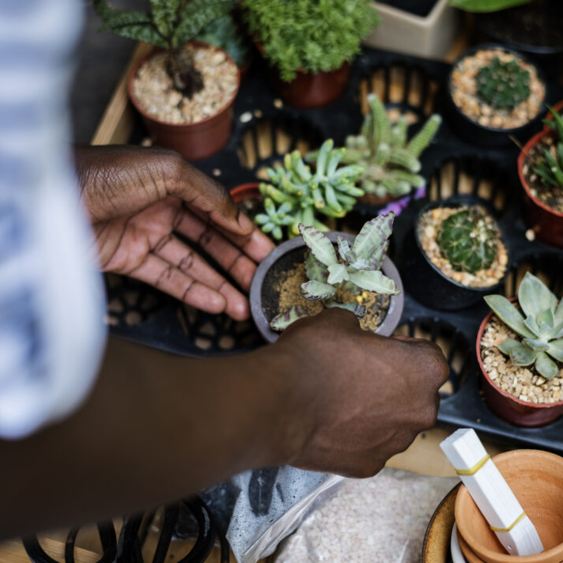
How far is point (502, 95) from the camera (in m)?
0.562
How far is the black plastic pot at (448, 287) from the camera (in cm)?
50.5
